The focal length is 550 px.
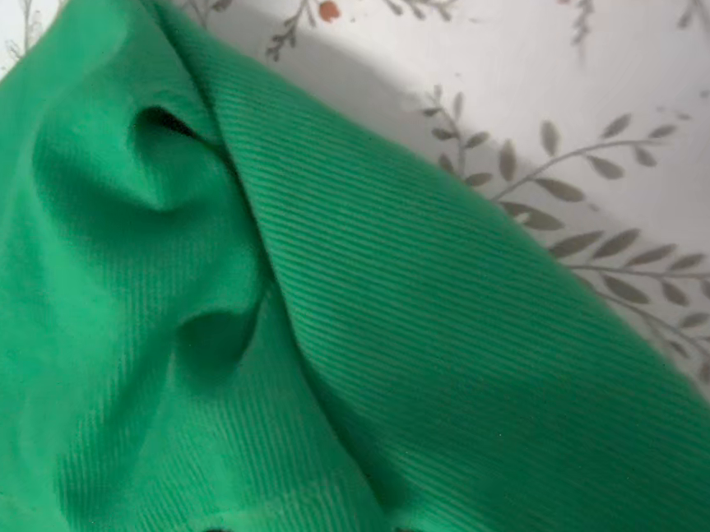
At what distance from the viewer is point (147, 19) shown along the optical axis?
0.454ft

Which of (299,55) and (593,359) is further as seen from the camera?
(299,55)

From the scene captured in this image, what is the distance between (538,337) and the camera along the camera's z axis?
0.112 m

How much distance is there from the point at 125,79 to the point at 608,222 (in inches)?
4.39

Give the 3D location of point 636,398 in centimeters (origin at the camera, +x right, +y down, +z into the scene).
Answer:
(5.1, 2.3, 10.7)

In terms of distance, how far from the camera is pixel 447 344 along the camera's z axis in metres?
0.115

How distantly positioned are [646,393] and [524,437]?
23 millimetres

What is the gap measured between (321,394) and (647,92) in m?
0.088

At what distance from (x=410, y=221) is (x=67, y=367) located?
9.5 cm

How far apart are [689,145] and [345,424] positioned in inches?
3.40

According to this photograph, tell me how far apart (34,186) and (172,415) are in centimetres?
6.3

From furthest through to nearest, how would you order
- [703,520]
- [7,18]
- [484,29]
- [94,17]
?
1. [7,18]
2. [94,17]
3. [484,29]
4. [703,520]

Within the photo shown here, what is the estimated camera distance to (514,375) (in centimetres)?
11.2

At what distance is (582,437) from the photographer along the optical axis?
10.9 cm

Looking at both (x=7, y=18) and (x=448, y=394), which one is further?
(x=7, y=18)

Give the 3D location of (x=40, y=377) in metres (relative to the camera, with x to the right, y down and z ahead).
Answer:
(-0.087, 0.029, 0.146)

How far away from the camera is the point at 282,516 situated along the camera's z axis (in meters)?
0.110

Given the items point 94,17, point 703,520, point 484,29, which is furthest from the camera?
point 94,17

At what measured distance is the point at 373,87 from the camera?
139mm

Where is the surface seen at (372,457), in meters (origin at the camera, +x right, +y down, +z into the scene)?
(0.003, 0.037, 0.116)

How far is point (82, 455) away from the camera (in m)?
0.130

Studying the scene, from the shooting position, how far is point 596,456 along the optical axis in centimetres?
10.8

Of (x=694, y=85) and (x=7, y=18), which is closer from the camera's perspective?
(x=694, y=85)
